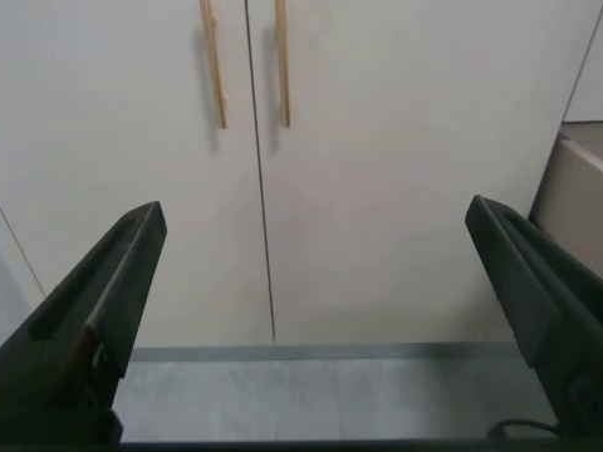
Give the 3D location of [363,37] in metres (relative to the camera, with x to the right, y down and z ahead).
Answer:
(0.074, -0.223, 0.482)

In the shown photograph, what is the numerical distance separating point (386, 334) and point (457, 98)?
0.453m

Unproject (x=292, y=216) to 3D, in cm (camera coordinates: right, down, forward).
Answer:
(-1.4, -1.3, 62.0)

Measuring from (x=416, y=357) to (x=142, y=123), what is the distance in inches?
27.27

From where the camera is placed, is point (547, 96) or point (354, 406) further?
point (354, 406)

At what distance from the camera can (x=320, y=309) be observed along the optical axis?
0.737 meters

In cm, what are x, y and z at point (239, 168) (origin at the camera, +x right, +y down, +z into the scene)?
(-8.7, -8.0, 57.2)

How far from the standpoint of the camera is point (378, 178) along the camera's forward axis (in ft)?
1.932

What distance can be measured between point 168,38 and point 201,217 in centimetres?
25.3

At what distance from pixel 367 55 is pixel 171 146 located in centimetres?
28.0

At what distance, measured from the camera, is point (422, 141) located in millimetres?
558

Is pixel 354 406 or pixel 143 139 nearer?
pixel 143 139

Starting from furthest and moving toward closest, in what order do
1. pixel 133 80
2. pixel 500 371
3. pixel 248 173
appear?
1. pixel 500 371
2. pixel 248 173
3. pixel 133 80

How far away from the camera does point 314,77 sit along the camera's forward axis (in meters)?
0.505

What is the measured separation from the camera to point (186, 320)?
0.741 m

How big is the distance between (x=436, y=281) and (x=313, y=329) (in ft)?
0.791

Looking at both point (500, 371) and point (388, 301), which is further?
point (500, 371)

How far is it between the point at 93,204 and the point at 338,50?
1.345 feet

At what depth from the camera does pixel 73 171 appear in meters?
0.564

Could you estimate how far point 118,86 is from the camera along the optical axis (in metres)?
0.502

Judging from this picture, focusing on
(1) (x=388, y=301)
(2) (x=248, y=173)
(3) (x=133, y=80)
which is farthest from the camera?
(1) (x=388, y=301)

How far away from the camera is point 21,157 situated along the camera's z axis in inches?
21.62

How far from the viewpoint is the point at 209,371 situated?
2.767 ft
